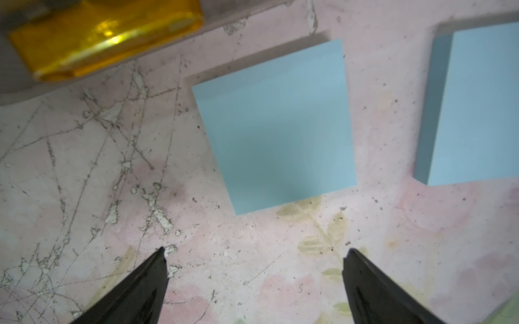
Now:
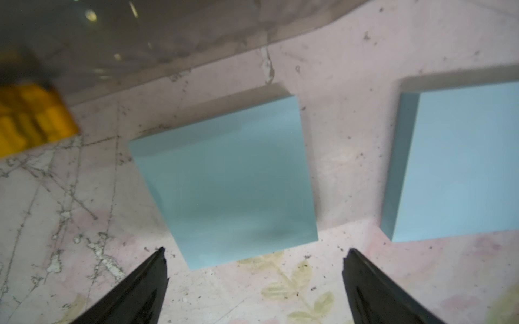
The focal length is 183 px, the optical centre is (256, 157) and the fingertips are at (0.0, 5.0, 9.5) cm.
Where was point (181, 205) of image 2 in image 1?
[233, 149]
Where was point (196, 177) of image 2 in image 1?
[248, 120]
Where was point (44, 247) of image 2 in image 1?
[104, 198]
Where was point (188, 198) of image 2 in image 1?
[239, 142]
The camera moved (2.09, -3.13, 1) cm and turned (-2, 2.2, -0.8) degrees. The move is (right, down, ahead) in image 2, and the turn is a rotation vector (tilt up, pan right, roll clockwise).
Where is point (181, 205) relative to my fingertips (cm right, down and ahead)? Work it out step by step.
Same point in image 1: (233, 149)
Lens distortion: small
Corrected for the turn = (233, 149) rotated by (2, -2.2, 0.8) degrees = (226, 142)
Disparity in y = 142 - 205 = -63 px
Pixels from centre = 142 - 157 = -15 px
Depth = (focal length * move down - pixels from centre * move ahead) / disparity = (183 * (-3.13) - (-15) * 1) / (-63) = (-572.79 - (-15)) / (-63) = -557.79 / (-63) = 8.9 cm
Right of the camera = (x - centre x) * depth / focal length = (181 - 256) * 8.9 / 183 = -3.6 cm
Down from the camera = (y - centre y) * depth / focal length = (205 - 157) * 8.9 / 183 = 2.3 cm
Offset = (right, down, depth) - fingertips = (-3.6, 2.3, 8.9) - (0.0, 5.0, 9.5) = (-3.6, -2.7, -0.6) cm
Is that point where the fingertips would close? no
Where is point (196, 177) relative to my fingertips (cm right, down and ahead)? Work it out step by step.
Same point in image 1: (248, 120)
Lens distortion: small
Corrected for the turn = (248, 120) rotated by (2, -2.2, 0.8) degrees = (241, 113)
Disparity in y = 113 - 177 = -64 px
Pixels from centre = 113 - 157 = -44 px
Depth = (focal length * move down - pixels from centre * move ahead) / disparity = (183 * (-3.13) - (-44) * 1) / (-64) = (-572.79 - (-44)) / (-64) = -528.79 / (-64) = 8.3 cm
Right of the camera = (x - centre x) * depth / focal length = (196 - 256) * 8.3 / 183 = -2.7 cm
Down from the camera = (y - centre y) * depth / focal length = (177 - 157) * 8.3 / 183 = 0.9 cm
Offset = (right, down, depth) - fingertips = (-2.7, 0.9, 8.3) - (0.0, 5.0, 9.5) = (-2.7, -4.1, -1.2) cm
Is that point where the fingertips would close? no
